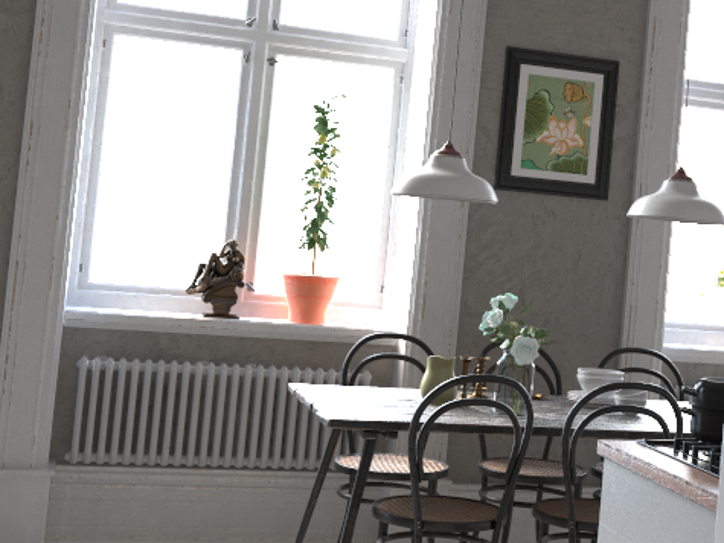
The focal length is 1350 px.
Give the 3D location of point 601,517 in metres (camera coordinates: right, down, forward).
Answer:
(0.58, 0.60, 3.29)

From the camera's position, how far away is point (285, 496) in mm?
5852

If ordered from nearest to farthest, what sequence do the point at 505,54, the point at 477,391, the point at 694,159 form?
the point at 477,391 → the point at 505,54 → the point at 694,159

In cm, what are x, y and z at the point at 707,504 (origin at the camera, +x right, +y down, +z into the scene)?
(69, 47, 268)

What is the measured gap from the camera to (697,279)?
33.4 ft

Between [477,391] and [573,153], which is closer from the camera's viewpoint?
[477,391]

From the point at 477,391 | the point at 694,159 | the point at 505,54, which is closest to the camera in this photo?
the point at 477,391

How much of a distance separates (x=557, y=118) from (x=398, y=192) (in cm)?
138

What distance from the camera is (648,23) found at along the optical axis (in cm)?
582

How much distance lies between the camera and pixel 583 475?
5.24m

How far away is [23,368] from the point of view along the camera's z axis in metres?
5.43

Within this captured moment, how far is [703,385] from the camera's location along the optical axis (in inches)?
124

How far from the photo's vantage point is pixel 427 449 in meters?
5.72

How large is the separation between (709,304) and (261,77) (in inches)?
212

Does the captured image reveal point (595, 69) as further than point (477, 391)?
Yes

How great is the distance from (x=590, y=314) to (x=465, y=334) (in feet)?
1.87

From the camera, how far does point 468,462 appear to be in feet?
19.0

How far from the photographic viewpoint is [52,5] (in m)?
5.37

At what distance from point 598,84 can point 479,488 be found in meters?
1.81

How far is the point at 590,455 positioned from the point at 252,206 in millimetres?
1820

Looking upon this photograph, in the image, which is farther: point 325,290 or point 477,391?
point 325,290

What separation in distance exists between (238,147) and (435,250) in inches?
38.6

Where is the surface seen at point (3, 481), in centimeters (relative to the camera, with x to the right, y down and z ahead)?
(-132, 78, 541)
